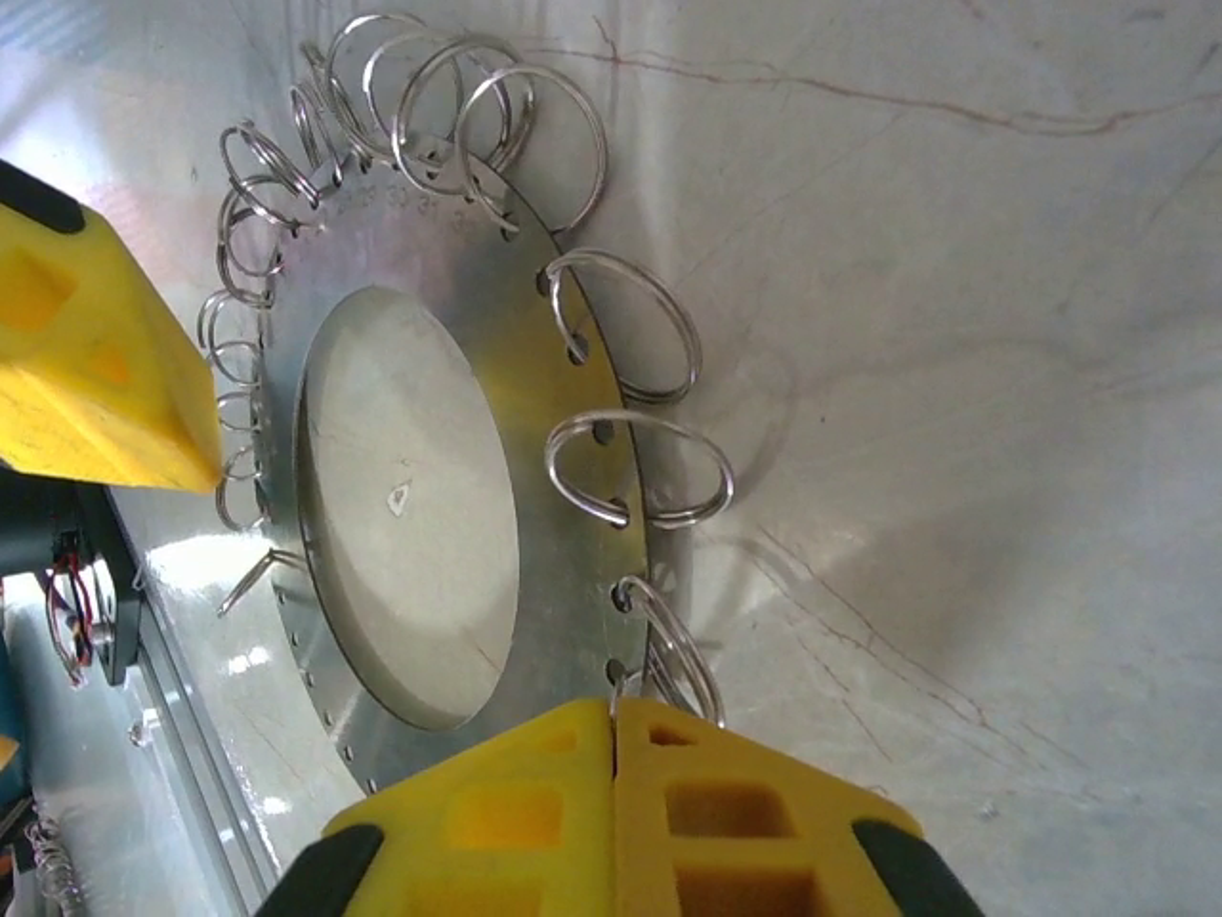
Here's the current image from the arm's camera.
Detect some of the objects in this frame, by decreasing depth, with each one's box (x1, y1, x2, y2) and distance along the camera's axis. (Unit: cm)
1. silver metal ring: [220, 120, 321, 208], 17.8 cm
2. silver metal ring: [290, 82, 344, 187], 16.1 cm
3. silver metal ring: [319, 13, 424, 160], 15.1 cm
4. metal ring plate: [256, 162, 647, 789], 14.3 cm
5. silver metal ring: [390, 34, 535, 195], 11.5 cm
6. silver metal ring: [454, 63, 609, 235], 10.5 cm
7. silver metal ring: [544, 409, 735, 529], 10.3 cm
8. silver metal ring: [615, 575, 726, 728], 9.9 cm
9. silver metal ring: [544, 248, 703, 405], 9.7 cm

